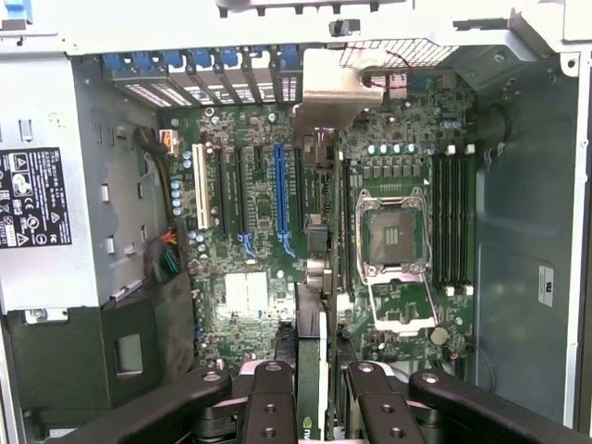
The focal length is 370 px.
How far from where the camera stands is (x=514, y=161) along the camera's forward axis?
31.9 cm

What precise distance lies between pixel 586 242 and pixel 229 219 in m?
0.300

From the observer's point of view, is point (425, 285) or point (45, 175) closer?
point (45, 175)

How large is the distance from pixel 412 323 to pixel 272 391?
29.1 cm

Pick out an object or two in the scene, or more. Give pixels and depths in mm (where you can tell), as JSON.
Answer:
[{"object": "CPU socket", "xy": [391, 230], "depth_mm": 386}, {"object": "gpu", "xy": [314, 323]}, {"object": "green motherboard", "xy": [213, 328], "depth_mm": 398}]

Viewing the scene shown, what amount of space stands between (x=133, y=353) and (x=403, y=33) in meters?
0.287

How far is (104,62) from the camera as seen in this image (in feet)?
0.825

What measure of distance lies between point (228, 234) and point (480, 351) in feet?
0.977

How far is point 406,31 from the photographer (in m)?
0.223

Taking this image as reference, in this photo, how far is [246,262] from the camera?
387mm

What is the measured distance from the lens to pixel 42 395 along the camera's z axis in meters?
0.252

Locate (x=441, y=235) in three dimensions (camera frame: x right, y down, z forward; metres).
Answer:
(0.156, 0.010, 0.388)

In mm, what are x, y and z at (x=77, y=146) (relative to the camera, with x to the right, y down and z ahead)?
(-141, -51, 233)

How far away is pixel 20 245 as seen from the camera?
239 millimetres

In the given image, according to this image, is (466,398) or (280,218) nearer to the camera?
(466,398)

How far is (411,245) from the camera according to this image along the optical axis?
388 millimetres

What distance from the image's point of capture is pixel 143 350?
27.3 cm
